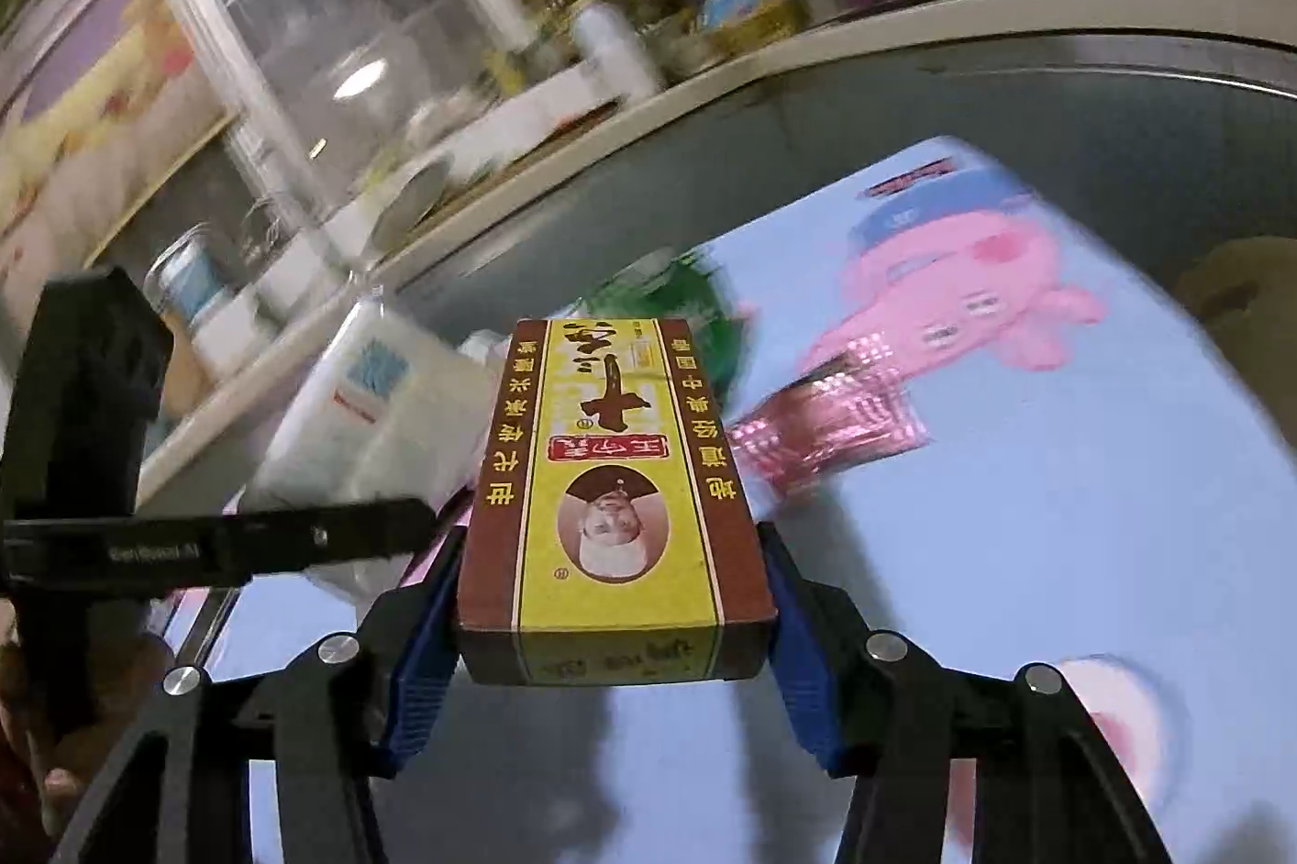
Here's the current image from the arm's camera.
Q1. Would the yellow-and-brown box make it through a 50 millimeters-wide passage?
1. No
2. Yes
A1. 1. No

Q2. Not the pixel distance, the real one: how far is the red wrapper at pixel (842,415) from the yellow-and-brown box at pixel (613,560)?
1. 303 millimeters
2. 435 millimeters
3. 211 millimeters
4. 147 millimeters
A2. 4. 147 millimeters

